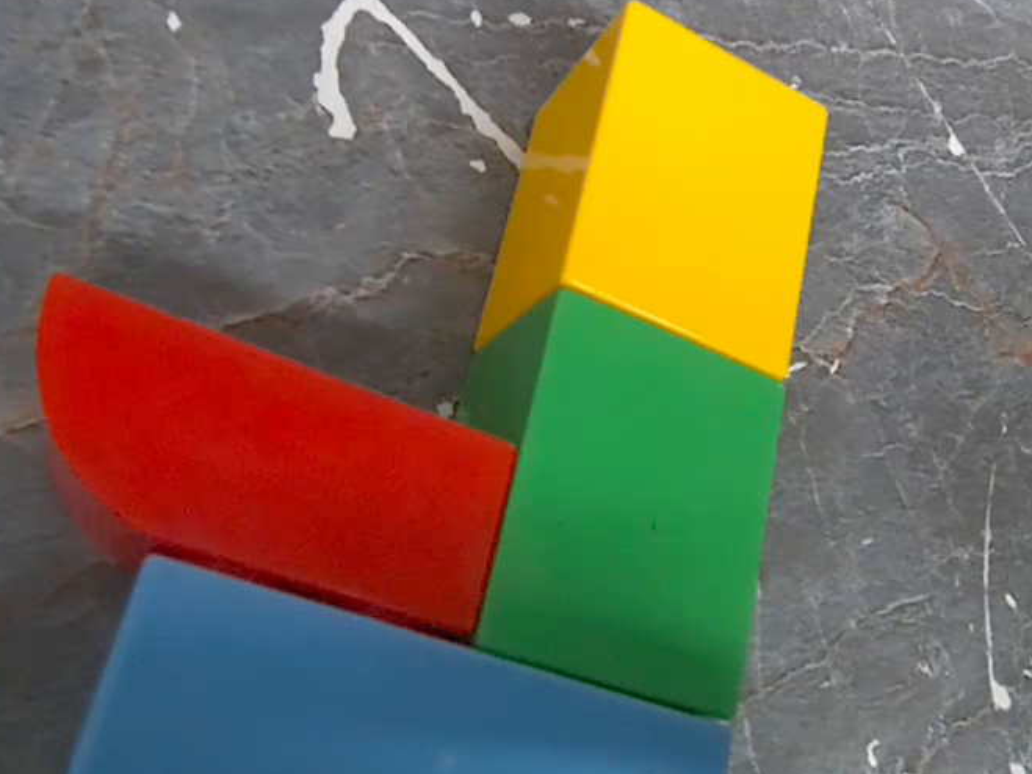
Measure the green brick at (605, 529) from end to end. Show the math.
Physical size ≈ 3.8 cm
Opposite edges: (584, 679), (636, 319)
Apparent size = √((636 - 584)² + (679 - 319)²) = 364 px
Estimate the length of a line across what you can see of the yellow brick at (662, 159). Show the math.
Physical size ≈ 3.7 cm
Opposite edges: (638, 315), (683, 27)
Apparent size = √((683 - 638)² + (315 - 27)²) = 291 px
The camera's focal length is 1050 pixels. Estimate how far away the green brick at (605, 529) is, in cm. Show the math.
Distance = focal length · physical size / apparent size = 1050 · 3.8 / 364 = 11.0 cm
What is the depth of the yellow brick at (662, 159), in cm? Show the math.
Distance = focal length · physical size / apparent size = 1050 · 3.7 / 291 = 13.4 cm
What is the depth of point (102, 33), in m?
0.13
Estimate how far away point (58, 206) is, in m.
0.13
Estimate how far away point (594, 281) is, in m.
0.12
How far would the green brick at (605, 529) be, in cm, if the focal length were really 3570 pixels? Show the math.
Distance = focal length · physical size / apparent size = 3570 · 3.8 / 364 = 37.3 cm
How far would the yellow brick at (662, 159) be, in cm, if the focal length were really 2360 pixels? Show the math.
Distance = focal length · physical size / apparent size = 2360 · 3.7 / 291 = 30.0 cm
